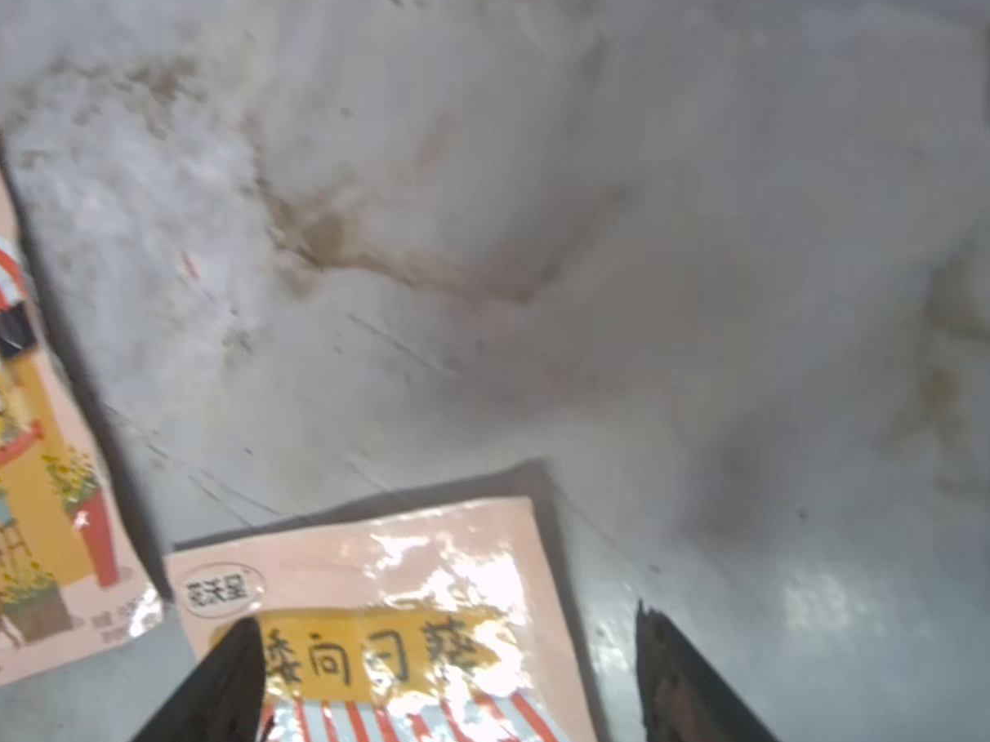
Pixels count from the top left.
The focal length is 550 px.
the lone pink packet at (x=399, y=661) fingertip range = 0.050 metres.
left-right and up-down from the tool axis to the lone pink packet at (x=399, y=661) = Left by 0.014 metres and down by 0.041 metres.
